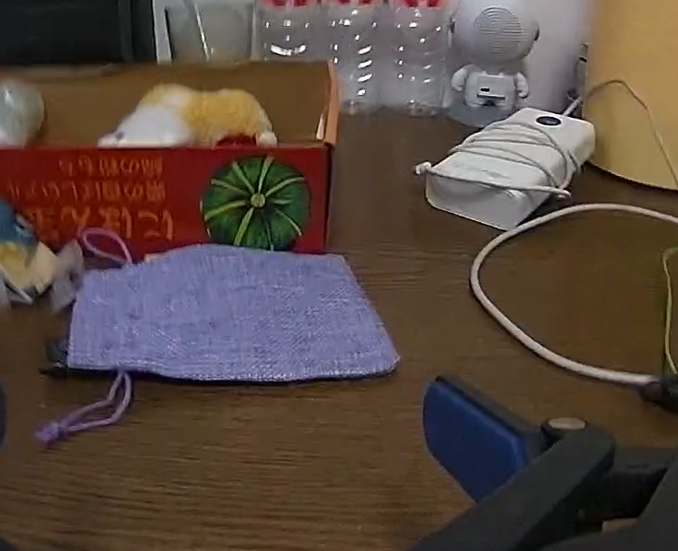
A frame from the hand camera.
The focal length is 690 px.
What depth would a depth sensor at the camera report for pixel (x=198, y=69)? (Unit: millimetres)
Estimated at 533 millimetres.

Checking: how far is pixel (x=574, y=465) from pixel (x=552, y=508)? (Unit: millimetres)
Roughly 12 millimetres.

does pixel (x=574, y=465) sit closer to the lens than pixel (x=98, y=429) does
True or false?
True.

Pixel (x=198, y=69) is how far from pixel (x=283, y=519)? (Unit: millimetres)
Roughly 410 millimetres.

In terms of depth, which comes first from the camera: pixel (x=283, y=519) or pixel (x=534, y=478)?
I'd say pixel (x=534, y=478).

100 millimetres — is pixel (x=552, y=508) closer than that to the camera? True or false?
True.

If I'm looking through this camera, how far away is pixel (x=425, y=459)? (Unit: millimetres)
251 millimetres, roughly.

